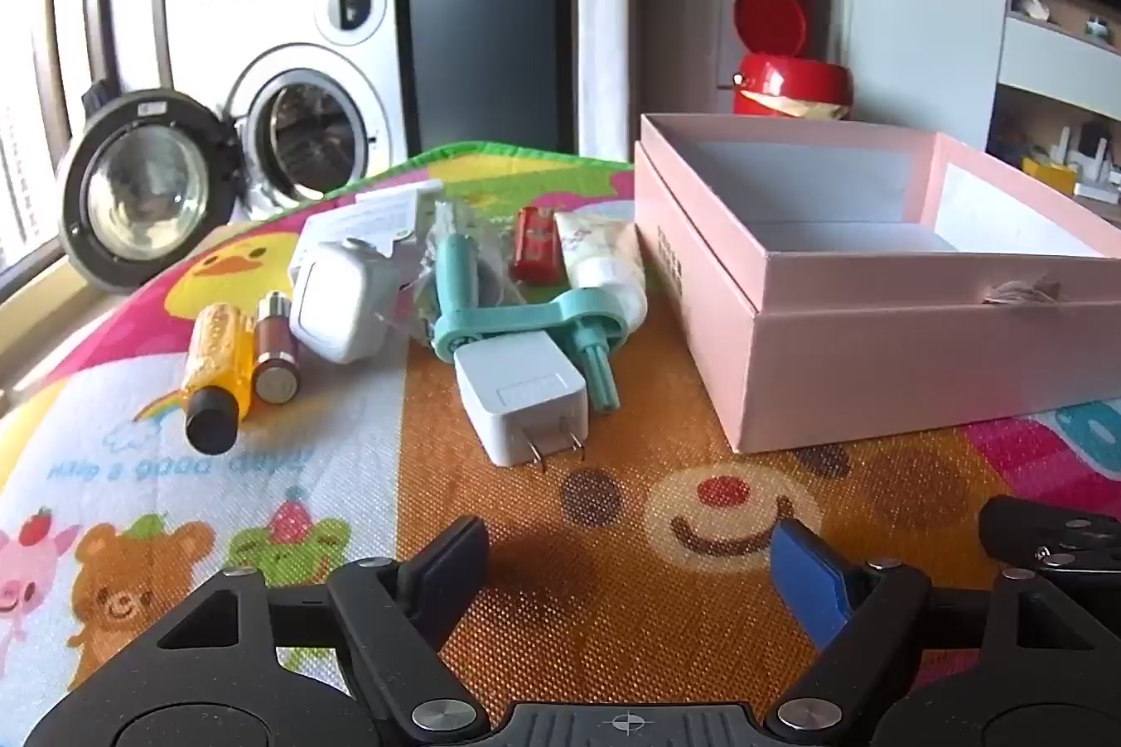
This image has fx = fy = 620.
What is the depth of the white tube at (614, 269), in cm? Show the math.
Actual span ≈ 3.2 cm
Edge pixels: (567, 278), (642, 265)
Span in the image = √((642 - 567)² + (278 - 265)²) = 76 px
Distance = focal length · actual span / span in the image = 620 · 3.2 / 76 = 26.1 cm
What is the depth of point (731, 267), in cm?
18.7
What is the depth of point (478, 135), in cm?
120.9
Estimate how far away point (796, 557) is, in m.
0.122
